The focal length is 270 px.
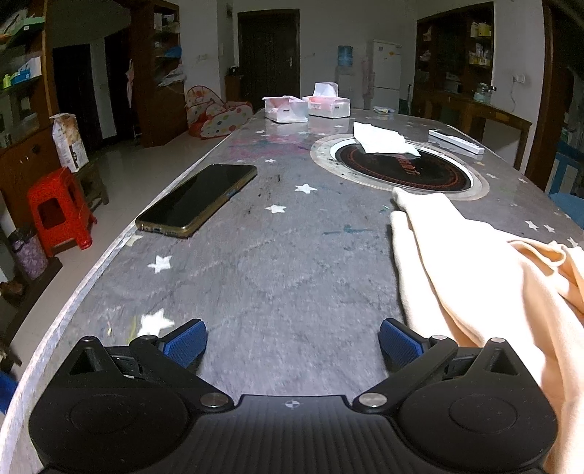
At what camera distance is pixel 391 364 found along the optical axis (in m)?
0.14

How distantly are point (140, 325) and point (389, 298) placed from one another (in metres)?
0.17

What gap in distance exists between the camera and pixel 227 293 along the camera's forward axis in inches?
7.27

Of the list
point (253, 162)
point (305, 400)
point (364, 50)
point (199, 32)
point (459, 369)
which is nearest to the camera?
point (305, 400)

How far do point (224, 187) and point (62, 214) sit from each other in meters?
1.65

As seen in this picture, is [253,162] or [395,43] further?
[395,43]

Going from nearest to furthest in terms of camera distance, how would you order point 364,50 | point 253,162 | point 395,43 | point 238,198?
point 238,198
point 253,162
point 395,43
point 364,50

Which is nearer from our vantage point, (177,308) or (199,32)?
(177,308)

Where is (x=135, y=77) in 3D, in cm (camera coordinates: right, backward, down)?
(-206.5, -250.1, -233.8)

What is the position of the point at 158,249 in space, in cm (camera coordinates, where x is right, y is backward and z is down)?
(-12.3, -22.5, -0.6)

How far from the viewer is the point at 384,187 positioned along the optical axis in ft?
1.07

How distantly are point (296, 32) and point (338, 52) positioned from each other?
80.1 cm

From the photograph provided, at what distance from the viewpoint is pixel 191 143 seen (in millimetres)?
2998

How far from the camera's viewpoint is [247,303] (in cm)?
17.7

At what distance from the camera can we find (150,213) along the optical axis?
0.26 metres

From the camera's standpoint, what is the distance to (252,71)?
3836 mm

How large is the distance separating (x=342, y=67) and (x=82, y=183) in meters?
4.22

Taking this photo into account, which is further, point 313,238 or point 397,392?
point 313,238

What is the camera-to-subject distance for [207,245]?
230mm

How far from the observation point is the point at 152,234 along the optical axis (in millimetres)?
246

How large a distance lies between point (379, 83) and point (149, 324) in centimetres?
464.5

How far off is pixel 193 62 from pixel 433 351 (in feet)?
14.48

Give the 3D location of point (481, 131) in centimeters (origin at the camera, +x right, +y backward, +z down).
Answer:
(210.1, -226.8, -140.9)
